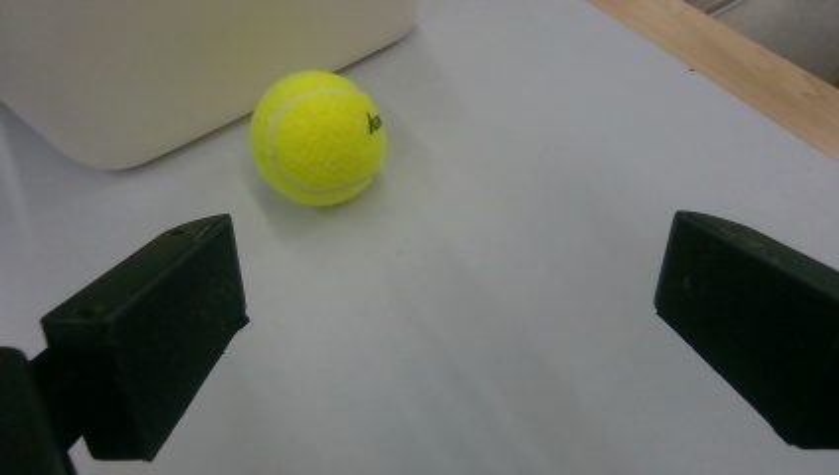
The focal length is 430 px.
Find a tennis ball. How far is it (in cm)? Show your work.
Position in the image: (319, 137)
Opposite edges: (250, 139), (384, 139)
Size in pixels = 384 - 250 = 134 px
Actual size ≈ 6.4 cm
Depth = focal length * actual size / size in pixels = 430 * 6.4 / 134 = 20.5 cm
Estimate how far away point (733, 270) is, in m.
0.073
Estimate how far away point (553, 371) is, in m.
0.194
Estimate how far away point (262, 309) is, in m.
0.209
